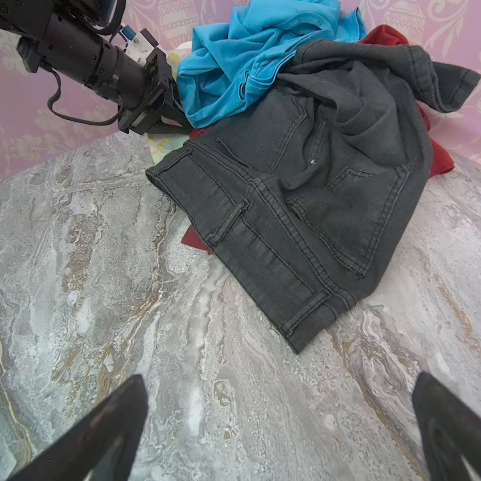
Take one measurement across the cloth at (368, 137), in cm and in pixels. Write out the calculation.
Real size ~ 30.8 cm
Opposite edges: (223, 261), (454, 65)
Size in pixels = sqrt((454 - 223)**2 + (261 - 65)**2) = 303 px
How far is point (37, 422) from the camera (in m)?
0.23
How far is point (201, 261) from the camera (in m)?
0.32
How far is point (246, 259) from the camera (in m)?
0.30
